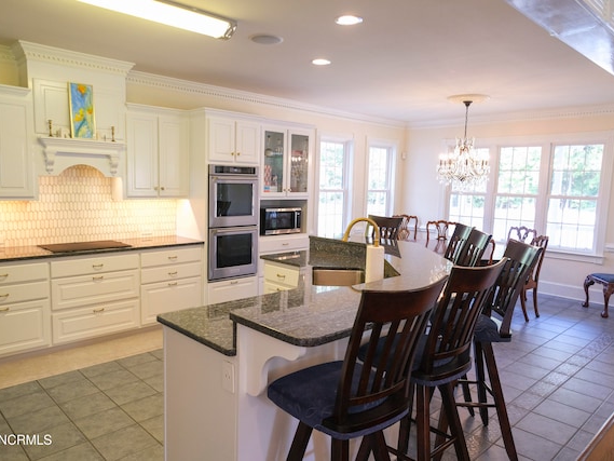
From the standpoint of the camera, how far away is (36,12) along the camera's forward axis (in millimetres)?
2779

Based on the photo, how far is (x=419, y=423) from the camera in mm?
1847

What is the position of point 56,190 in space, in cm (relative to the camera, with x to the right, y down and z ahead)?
(-230, -37, 404)

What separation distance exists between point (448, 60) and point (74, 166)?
346cm

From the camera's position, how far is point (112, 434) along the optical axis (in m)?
2.61

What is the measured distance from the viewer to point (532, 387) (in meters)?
3.41

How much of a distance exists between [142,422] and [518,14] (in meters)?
3.35

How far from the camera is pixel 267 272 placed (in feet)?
10.9

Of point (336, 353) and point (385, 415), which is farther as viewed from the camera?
point (336, 353)

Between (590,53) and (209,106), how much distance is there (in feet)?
11.9

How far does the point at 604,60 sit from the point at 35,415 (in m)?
4.21

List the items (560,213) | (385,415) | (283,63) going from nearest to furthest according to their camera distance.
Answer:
(385,415) < (283,63) < (560,213)

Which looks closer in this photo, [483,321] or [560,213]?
[483,321]

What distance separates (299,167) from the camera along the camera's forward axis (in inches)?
215

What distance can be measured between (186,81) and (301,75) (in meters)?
1.29

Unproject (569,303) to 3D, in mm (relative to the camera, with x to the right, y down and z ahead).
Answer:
(3409, 954, 5829)

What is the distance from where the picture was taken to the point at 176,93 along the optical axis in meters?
4.69

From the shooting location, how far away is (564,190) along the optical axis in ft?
19.8

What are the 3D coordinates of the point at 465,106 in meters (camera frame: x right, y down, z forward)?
(2.01, -1.58, 5.67)

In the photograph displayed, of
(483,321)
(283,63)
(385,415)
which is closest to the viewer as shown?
(385,415)

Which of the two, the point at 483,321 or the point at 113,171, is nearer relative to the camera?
the point at 483,321

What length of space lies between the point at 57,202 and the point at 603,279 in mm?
5928

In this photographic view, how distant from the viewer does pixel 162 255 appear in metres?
4.30
